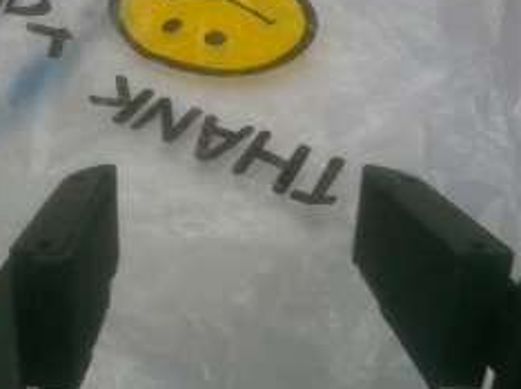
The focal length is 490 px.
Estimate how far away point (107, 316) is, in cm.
17.2
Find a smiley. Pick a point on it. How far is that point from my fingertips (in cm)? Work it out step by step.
Where the fingertips would meet: at (233, 195), depth: about 11.2 cm
Smiley: at (217, 21), depth: about 27.4 cm
Ahead = object depth - fingertip depth = 27.4 - 11.2 = 16.2 cm
Right of the fingertips: about 0.4 cm
Down from the fingertips: about -8.9 cm
Straight-line distance = sqrt(ahead^2 + right^2 + down^2) = sqrt(16.2^2 + 0.4^2 + (-8.9)^2) = 18.5 cm
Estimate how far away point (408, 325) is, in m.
0.080
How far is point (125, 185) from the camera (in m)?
0.206
